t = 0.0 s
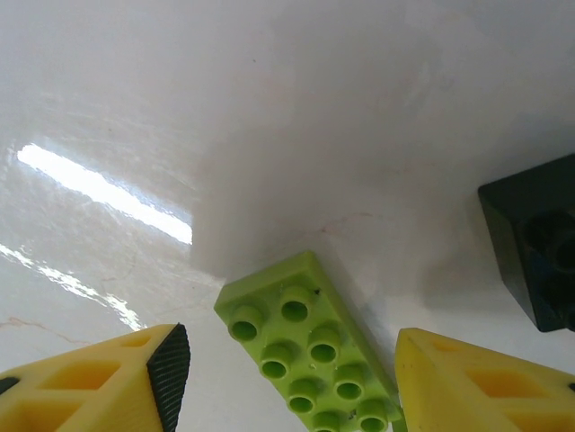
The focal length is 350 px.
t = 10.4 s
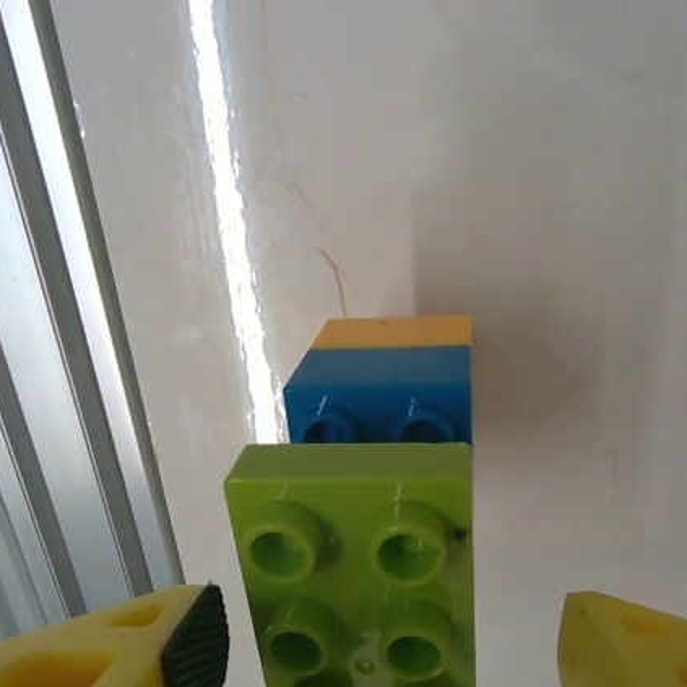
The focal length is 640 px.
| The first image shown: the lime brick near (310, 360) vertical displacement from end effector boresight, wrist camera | 1.1 centimetres down |
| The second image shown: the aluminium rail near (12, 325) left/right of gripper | Left |
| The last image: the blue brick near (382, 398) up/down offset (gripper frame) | 2.5 centimetres up |
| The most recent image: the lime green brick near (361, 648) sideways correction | 0.4 centimetres left |
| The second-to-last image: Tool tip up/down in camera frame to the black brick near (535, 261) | Up |
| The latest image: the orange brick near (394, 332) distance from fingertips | 5.7 centimetres |
